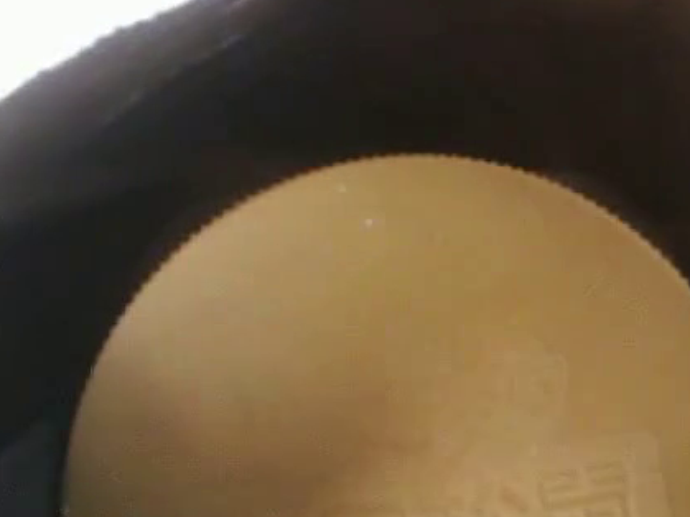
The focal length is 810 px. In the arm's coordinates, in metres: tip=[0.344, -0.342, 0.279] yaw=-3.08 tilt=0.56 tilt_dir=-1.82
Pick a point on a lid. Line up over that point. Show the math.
Lid: at (412, 420)
Where the gripper would land: (421, 451)
Error right in the picture ≈ -0.005 m
Error up in the picture ≈ 0.005 m
Picture right, in the arm's axes = (cos(yaw), sin(yaw)) = (cos(-3.08), sin(-3.08)) = (-0.998, -0.062)
Picture up, in the arm's axes = (-sin(yaw), cos(yaw)) = (0.062, -0.998)
Move = error right × picture right + error up × picture up = -0.005 × (-0.998, -0.062) + 0.005 × (0.062, -0.998) = (0.005, -0.005) m
Target = tip + move = (0.344, -0.342) + (0.005, -0.005) = (0.349, -0.347) m
Length of the move = √(0.005² + (-0.005)²) = 0.007 m
Lined up before moving (within 0.02 m)? 0.007 < 0.02, so yes
